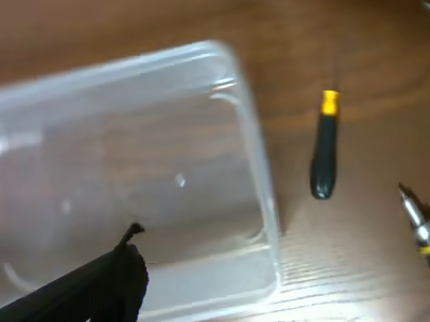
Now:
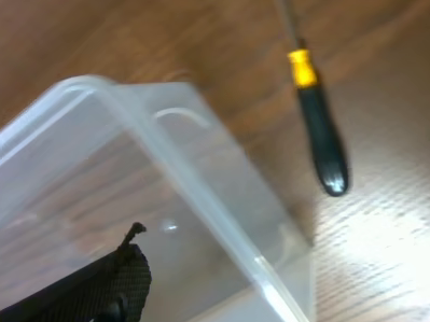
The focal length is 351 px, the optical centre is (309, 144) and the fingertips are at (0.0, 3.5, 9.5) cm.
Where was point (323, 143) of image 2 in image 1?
[325, 158]
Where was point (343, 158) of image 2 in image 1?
[334, 174]
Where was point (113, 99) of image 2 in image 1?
[222, 65]
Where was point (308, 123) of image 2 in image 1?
[319, 140]
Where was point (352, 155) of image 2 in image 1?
[338, 174]
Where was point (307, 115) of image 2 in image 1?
[320, 135]
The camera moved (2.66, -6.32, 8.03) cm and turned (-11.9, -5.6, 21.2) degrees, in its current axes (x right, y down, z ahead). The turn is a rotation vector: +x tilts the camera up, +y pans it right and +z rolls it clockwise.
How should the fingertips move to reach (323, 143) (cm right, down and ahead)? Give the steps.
Same point in image 1: (325, 158)
Lens distortion: small
With the camera's turn undone = (325, 158) rotated by (11.9, 5.6, -21.2) degrees = (350, 73)
Parallax in y = 73 - 143 = -70 px
Pixels from centre = 73 - 144 = -71 px
Depth = (focal length · move down - pixels from centre · move ahead) / parallax = (351 · (-6.32) - (-71) · 8.03) / (-70) = (-2218.32 - (-570.13)) / (-70) = -1648.19 / (-70) = 23.5 cm
Right of the camera = (x - centre x) · depth / focal length = (323 - 309) · 23.5 / 351 = 0.9 cm
Down from the camera = (y - centre y) · depth / focal length = (143 - 144) · 23.5 / 351 = -0.1 cm
Offset = (right, down, depth) - fingertips = (0.9, -0.1, 23.5) - (0.0, 3.5, 9.5) = (0.9, -3.6, 14.0) cm
Would closing now pinch that exact spot? no
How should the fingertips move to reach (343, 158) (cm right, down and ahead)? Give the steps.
Same point in image 1: (334, 174)
Lens distortion: small
With the camera's turn undone = (334, 174) rotated by (11.9, 5.6, -21.2) degrees = (364, 85)
Parallax in y = 85 - 158 = -73 px
Pixels from centre = 85 - 144 = -59 px
Depth = (focal length · move down - pixels from centre · move ahead) / parallax = (351 · (-6.32) - (-59) · 8.03) / (-73) = (-2218.32 - (-473.77)) / (-73) = -1744.55 / (-73) = 23.9 cm
Right of the camera = (x - centre x) · depth / focal length = (343 - 309) · 23.9 / 351 = 2.3 cm
Down from the camera = (y - centre y) · depth / focal length = (158 - 144) · 23.9 / 351 = 1.0 cm
Offset = (right, down, depth) - fingertips = (2.3, 1.0, 23.9) - (0.0, 3.5, 9.5) = (2.3, -2.5, 14.4) cm
Would closing now pinch that exact spot? no
